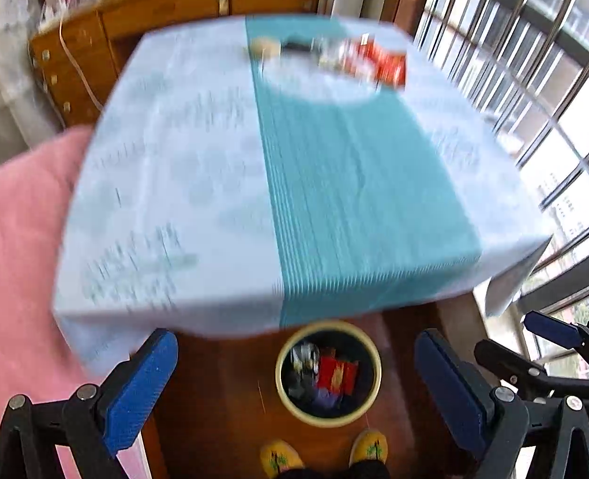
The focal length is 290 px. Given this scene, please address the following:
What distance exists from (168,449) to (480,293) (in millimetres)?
1006

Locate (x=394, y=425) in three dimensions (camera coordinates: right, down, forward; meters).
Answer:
(0.317, 0.581, 0.737)

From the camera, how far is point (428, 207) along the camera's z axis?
0.996ft

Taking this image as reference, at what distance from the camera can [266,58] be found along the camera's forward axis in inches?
16.74

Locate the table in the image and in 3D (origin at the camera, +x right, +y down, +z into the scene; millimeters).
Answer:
(369,59), at (129, -309, 417)

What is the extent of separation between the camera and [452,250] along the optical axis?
279 mm

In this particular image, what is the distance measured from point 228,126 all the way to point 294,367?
0.556 meters

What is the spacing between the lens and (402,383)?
804 mm

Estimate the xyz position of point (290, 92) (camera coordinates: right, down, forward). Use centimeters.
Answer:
(-0.6, -21.4, 38.4)

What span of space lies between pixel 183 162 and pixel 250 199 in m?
0.097

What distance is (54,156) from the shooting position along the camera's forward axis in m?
0.456

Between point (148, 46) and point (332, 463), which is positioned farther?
point (332, 463)

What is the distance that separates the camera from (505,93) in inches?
45.96

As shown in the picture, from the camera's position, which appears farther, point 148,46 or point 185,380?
point 185,380

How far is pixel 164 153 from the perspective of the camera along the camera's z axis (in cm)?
31.3

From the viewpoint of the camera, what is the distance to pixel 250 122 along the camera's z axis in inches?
13.58

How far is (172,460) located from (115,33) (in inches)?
58.34

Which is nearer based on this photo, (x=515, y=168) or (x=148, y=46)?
(x=515, y=168)
